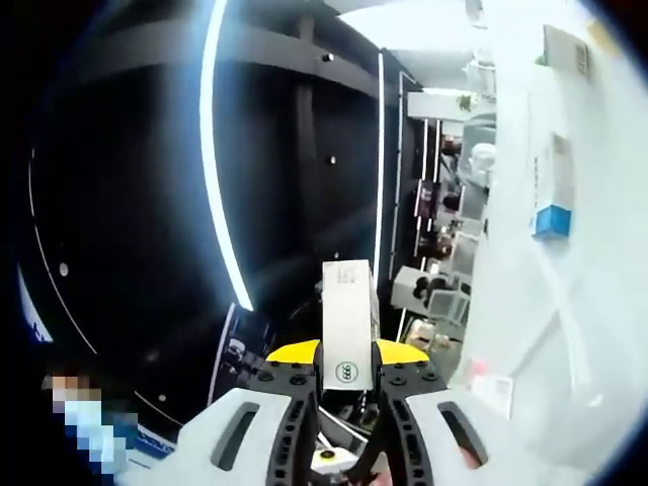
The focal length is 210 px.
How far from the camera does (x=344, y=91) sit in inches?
111.66

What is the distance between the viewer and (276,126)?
2.119 metres

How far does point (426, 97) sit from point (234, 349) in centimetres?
629.5

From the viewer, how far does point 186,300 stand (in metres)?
1.570

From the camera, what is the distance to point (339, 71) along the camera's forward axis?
8.561 feet

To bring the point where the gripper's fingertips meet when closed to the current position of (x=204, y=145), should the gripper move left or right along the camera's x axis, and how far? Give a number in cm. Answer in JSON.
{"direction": "left", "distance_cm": 112.8}

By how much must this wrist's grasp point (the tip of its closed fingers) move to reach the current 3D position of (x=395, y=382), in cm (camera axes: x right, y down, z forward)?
(0.7, -0.4, -6.0)

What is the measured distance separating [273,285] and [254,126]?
192.0cm

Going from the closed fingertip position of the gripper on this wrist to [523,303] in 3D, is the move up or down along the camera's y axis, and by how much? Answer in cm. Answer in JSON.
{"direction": "down", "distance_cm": 3.0}

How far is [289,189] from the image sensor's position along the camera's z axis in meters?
2.509

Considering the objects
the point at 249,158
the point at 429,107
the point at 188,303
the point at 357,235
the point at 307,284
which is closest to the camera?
the point at 188,303

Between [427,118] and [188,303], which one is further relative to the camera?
[427,118]

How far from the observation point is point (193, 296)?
5.364ft

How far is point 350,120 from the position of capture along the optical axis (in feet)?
10.246

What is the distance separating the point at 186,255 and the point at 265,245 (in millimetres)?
993

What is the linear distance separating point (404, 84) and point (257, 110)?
4463 mm

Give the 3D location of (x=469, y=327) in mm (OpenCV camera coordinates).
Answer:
(423, 280, 622)

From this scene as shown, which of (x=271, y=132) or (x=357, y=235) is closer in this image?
(x=271, y=132)

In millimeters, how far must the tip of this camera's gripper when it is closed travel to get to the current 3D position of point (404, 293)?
5581

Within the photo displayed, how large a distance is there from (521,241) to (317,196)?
280.6 cm

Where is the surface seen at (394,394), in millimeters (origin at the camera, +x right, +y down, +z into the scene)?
(16, 52, 61)

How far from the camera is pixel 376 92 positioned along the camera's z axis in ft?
11.502

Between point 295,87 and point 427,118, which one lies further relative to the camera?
point 427,118

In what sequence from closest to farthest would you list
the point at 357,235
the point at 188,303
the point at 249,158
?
the point at 188,303 < the point at 249,158 < the point at 357,235

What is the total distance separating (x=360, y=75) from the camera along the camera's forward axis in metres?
3.026

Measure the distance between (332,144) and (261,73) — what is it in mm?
1510

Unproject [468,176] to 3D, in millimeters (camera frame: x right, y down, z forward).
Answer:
(882, -511, 1331)
